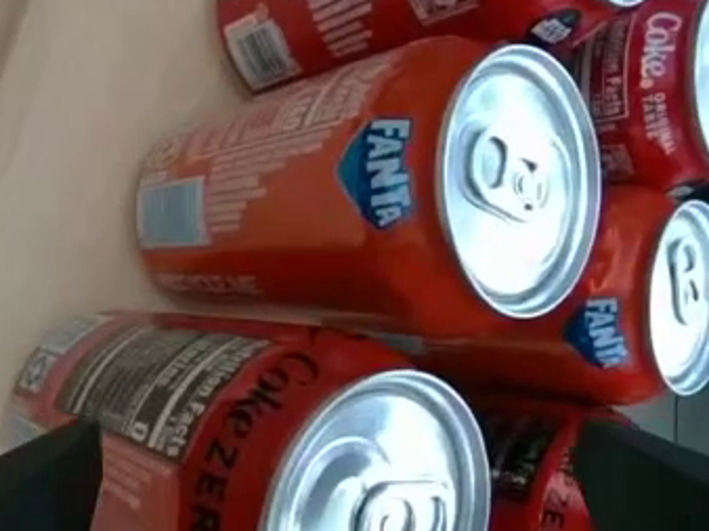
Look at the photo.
What's the camera's distance to the Coke Zero can at pixel (298, 494)?
106mm
I'm the arm. In my wrist camera, how far is the Coke Zero can at pixel (298, 494) above or below where I'm pointing?
Down 6mm
How much do the fingers need to go left or right to get in line with the Coke Zero can at pixel (298, 494)?
Left 8mm
